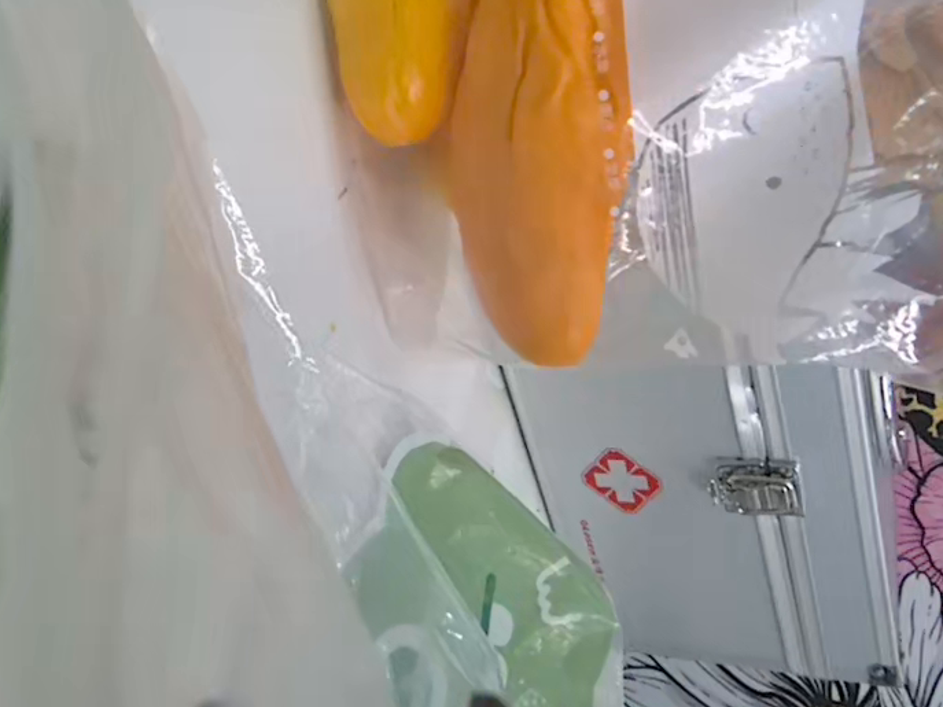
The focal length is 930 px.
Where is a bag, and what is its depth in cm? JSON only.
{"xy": [902, 69], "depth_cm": 29.6}
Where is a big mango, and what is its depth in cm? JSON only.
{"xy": [545, 92], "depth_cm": 32.3}
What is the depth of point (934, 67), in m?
0.295
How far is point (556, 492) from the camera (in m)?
0.506
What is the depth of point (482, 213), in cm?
35.7
